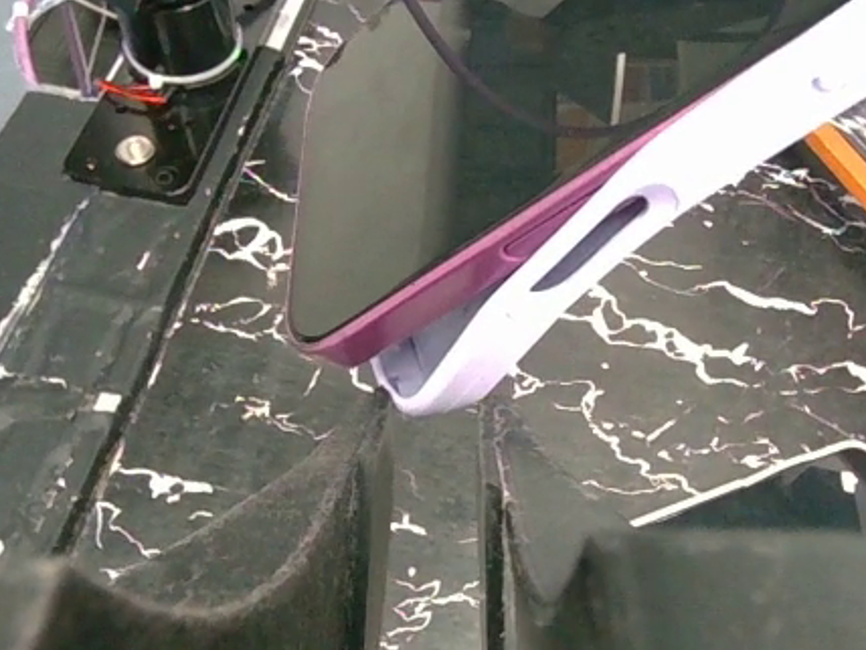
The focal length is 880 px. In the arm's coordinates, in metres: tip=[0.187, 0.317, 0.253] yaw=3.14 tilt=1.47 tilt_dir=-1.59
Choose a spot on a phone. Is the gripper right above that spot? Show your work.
Phone: at (431, 179)
Going straight down, the gripper lands at: (435, 412)
Error right in the image ≈ -0.003 m
Error up in the image ≈ 0.013 m
Image right, in the arm's axes = (cos(yaw), sin(yaw)) = (cos(3.14), sin(3.14)) = (-1.000, 0.002)
Image up, in the arm's axes = (-sin(yaw), cos(yaw)) = (-0.002, -1.000)
Move = error right × image right + error up × image up = -0.003 × (-1.000, 0.002) + 0.013 × (-0.002, -1.000) = (0.003, -0.013) m
Target = tip + move = (0.187, 0.317) + (0.003, -0.013) = (0.190, 0.304) m
Length of the move = √(0.003² + (-0.013)²) = 0.013 m
Lined up (within 0.02 m)? 0.013 < 0.02, so yes
